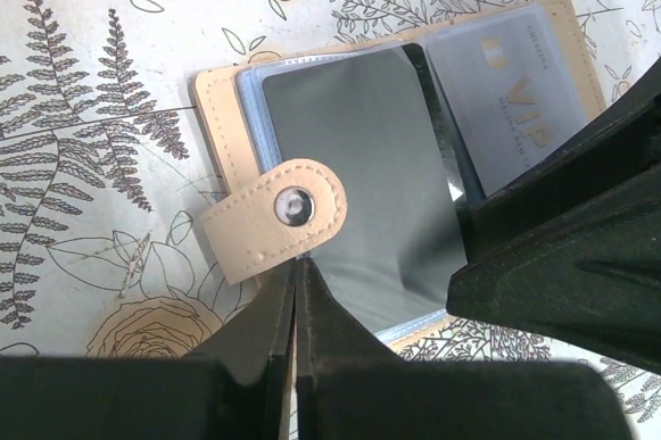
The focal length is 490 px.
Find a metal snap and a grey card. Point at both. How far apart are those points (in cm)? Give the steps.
Metal snap: pixel (294, 201), depth ≈ 12.7 cm
Grey card: pixel (347, 106), depth ≈ 15.8 cm
Gap in the image plane ≈ 3.5 cm
Depth gap = 15.8 - 12.7 = 3.1 cm
Distance = √(gap in the image plane² + depth gap²) = √(3.5² + 3.1²) = 4.7 cm
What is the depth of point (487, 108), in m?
0.18
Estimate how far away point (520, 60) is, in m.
0.19
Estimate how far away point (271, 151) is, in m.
0.15
